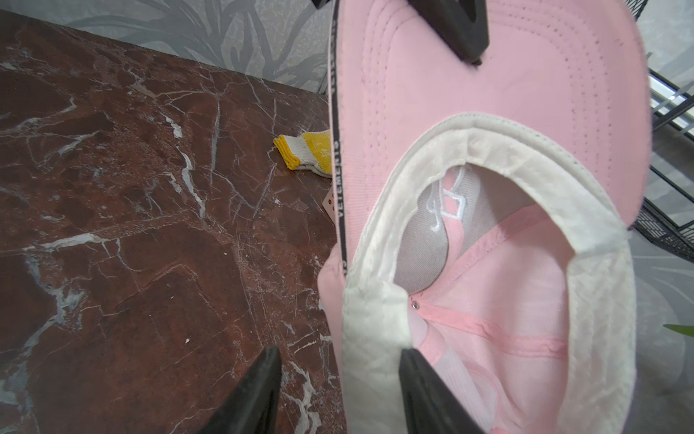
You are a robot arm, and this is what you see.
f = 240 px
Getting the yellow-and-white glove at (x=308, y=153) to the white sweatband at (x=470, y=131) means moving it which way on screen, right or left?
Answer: right
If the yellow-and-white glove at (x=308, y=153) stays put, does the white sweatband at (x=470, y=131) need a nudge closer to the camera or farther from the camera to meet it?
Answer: farther
